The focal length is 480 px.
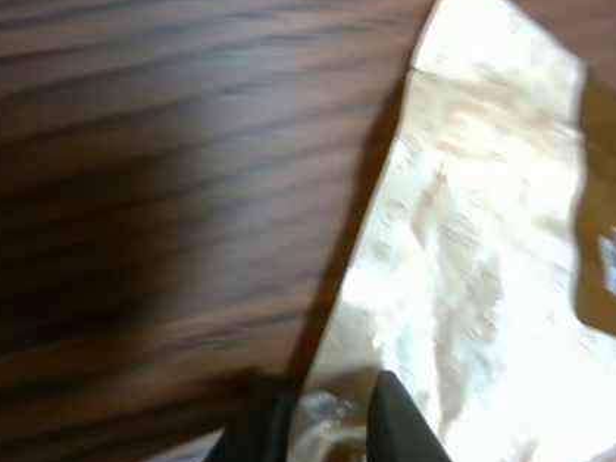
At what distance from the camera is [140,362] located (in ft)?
0.30

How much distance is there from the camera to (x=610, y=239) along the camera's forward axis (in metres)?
0.11

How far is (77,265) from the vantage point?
8.5 cm

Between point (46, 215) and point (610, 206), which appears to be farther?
point (610, 206)

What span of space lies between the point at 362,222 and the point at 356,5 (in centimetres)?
4.4

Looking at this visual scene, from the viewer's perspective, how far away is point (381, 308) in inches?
3.67

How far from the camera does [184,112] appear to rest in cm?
8.8

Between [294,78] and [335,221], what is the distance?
0.03 m

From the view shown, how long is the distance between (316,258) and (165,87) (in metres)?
0.04

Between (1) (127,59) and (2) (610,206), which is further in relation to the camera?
(2) (610,206)

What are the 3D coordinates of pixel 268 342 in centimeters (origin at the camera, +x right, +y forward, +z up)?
(-0.8, 9.9, -2.3)

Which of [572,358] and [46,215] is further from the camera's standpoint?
[572,358]

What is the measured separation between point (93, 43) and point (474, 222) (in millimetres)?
78

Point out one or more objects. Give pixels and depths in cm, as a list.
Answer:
- bag [497, 258]: 9.7 cm

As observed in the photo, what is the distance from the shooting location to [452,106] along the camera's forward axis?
0.10 m

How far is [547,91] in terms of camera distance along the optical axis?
0.10 metres

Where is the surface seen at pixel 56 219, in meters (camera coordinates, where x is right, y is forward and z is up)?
(-0.043, 0.083, 0.002)

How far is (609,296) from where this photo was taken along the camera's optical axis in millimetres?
109
